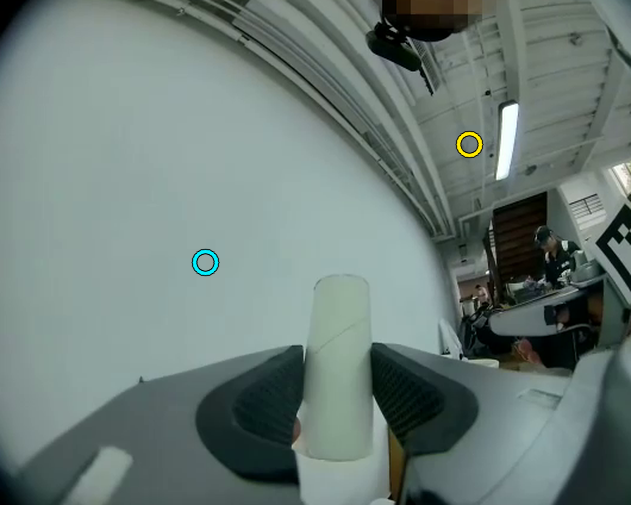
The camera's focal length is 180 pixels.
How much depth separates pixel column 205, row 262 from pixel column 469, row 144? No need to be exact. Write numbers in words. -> One hundred six centimetres.
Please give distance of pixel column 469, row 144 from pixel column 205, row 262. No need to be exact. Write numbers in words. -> Two hundred sixty-one centimetres.
